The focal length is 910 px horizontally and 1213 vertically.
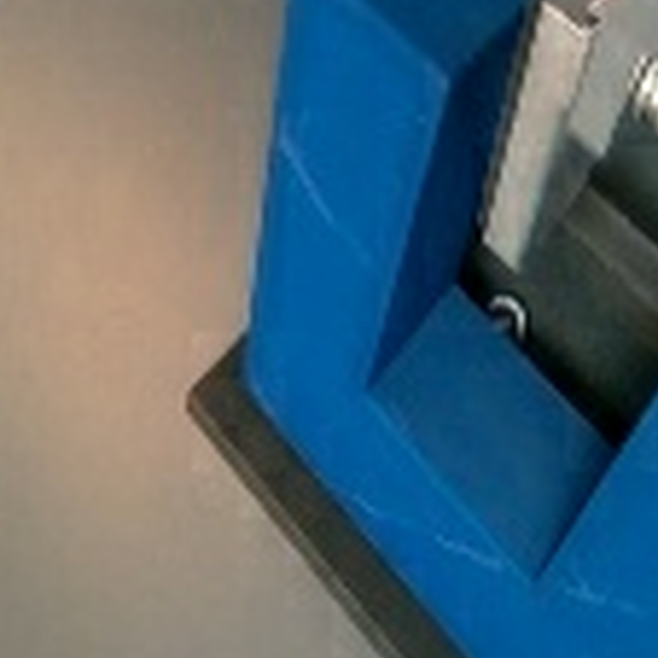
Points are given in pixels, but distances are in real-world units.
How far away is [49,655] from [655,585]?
0.201 metres

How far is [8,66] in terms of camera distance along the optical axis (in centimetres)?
27.8

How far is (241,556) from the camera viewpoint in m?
0.254

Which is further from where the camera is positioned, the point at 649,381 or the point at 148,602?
the point at 148,602

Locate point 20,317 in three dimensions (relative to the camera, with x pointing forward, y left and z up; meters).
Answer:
(0.282, 0.097, 0.003)

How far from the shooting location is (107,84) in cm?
26.3

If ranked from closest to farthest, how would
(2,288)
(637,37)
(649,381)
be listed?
(637,37) → (649,381) → (2,288)

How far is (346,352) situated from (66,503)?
13.7 cm

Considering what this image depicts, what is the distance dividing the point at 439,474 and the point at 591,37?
83 mm

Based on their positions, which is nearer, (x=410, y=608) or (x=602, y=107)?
(x=602, y=107)

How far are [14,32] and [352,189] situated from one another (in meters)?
0.170

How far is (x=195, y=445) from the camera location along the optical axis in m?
0.258

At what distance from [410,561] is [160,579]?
0.097 m

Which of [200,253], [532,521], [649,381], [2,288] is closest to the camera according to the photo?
[532,521]

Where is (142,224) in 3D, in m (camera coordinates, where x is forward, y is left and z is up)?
(0.261, 0.054, 0.023)

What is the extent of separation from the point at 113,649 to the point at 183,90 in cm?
12.5

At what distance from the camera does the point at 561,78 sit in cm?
11.3

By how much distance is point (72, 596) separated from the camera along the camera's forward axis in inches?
11.00

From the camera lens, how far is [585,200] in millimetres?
163

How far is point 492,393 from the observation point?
183 mm

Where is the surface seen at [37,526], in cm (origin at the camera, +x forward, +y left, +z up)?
(28.4, 9.1, -4.6)

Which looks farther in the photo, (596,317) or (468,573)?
(596,317)

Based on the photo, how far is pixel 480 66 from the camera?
133 mm
